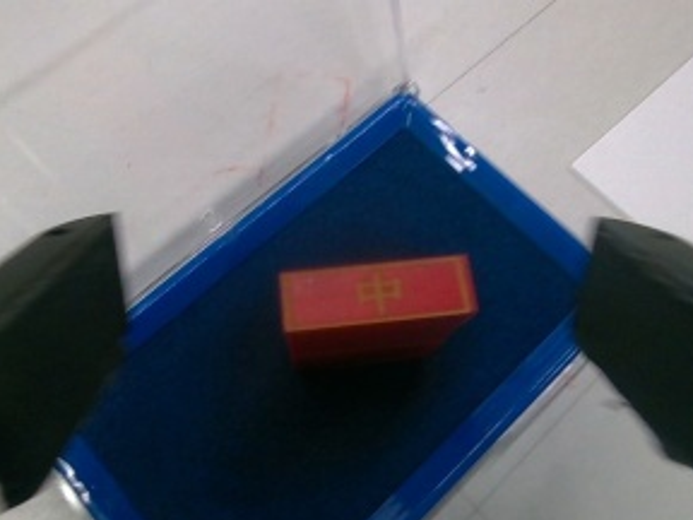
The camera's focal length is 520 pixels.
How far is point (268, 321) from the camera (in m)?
0.131
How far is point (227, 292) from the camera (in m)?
0.133
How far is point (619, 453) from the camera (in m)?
0.132
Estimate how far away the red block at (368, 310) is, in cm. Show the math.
Real size ≈ 3.4 cm
Endpoints: (280, 318), (476, 302)
Size in the image = √((476 − 280)² + (318 − 302)²) = 197 px
Depth = focal length × real size / size in the image = 520 × 3.4 / 197 = 9.0 cm
